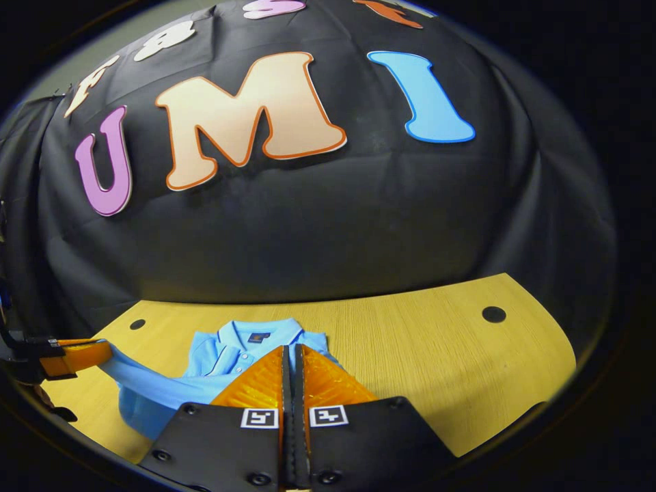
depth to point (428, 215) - 40.4 cm
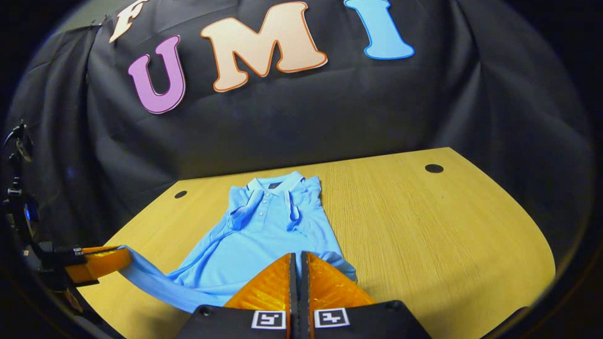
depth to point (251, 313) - 6.0 cm
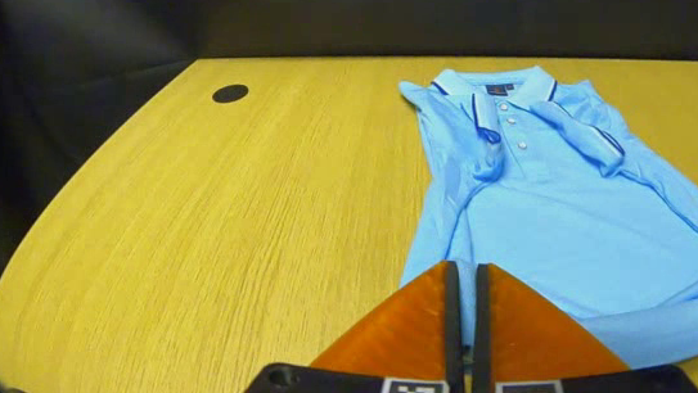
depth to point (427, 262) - 29.2 cm
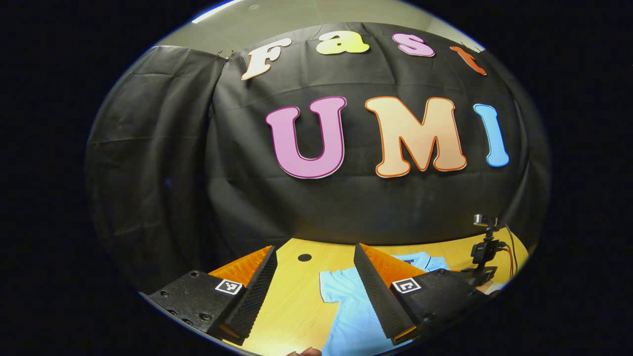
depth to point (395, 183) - 44.1 cm
